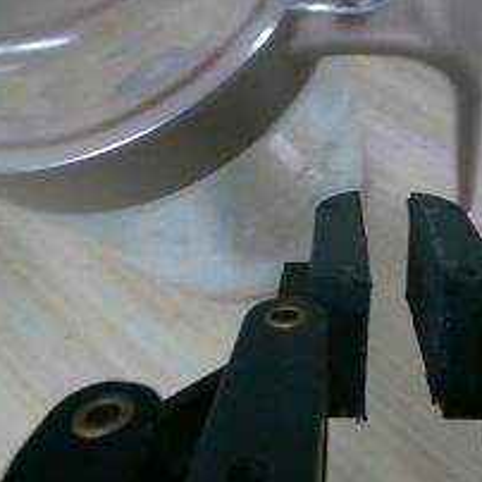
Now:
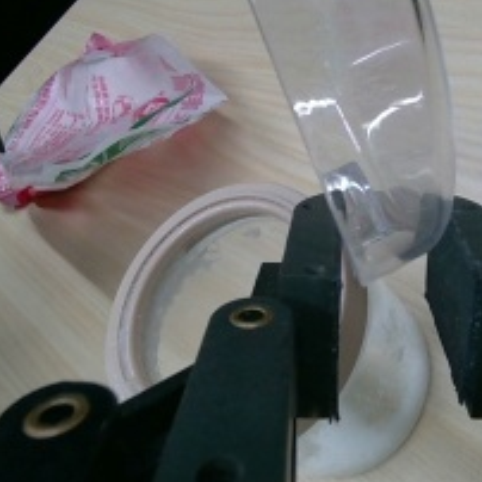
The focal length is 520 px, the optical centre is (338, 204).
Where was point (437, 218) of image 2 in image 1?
moved
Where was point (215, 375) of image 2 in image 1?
on the gripper
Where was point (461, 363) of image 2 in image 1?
on the gripper
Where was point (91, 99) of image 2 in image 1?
out of view
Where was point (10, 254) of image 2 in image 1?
out of view
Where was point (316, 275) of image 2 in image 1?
on the gripper
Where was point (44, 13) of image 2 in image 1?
out of view
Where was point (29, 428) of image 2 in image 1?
on the gripper
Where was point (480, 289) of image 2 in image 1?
on the gripper
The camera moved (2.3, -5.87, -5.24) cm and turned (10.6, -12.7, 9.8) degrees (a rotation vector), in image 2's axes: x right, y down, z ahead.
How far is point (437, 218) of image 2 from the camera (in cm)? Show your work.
In image 1: it moved, so can't triangulate
Depth by eye ≈ 9.2 cm
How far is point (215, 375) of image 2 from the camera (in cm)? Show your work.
In image 1: it moves with the camera, so can't triangulate
Depth by eye ≈ 5.9 cm
